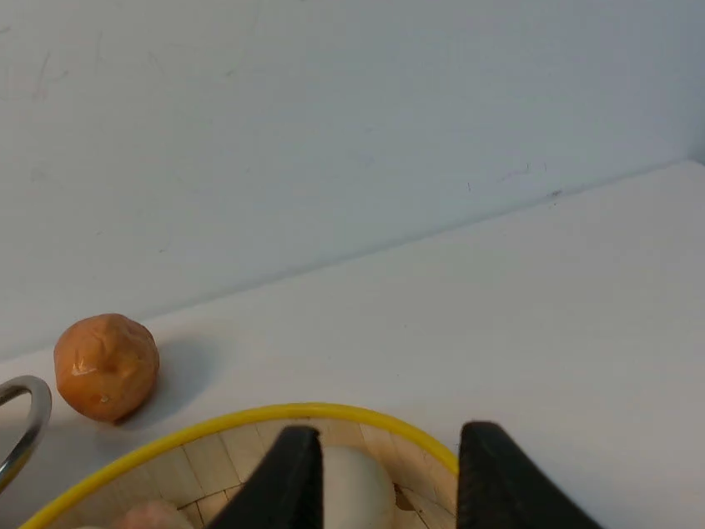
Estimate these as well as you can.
Query: Estimate how far from the lens the point at 198,289 is. I need it in inches.
Result: about 24.1 inches
Query: distance from camera to the point at 480,233? I need it in inches.
Result: about 23.1 inches
Query: Roughly how far is the point at 643,206 from the point at 574,265 in the actual scene? I need it in inches.
Result: about 3.6 inches
Query: is the point at 133,27 nearer to camera compared to the point at 232,521
(yes/no)
Result: no
Query: Which has more distance from the camera: the point at 648,417 or the point at 574,265?
Result: the point at 574,265
